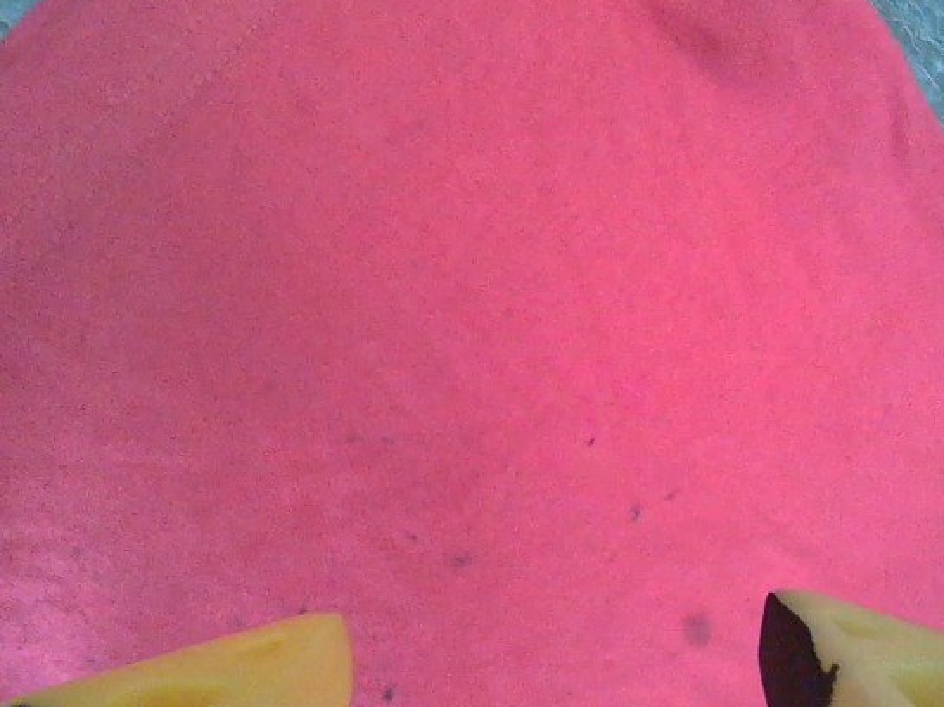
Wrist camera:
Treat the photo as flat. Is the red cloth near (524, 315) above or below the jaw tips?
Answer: Above
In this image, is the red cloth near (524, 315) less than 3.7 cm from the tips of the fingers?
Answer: No
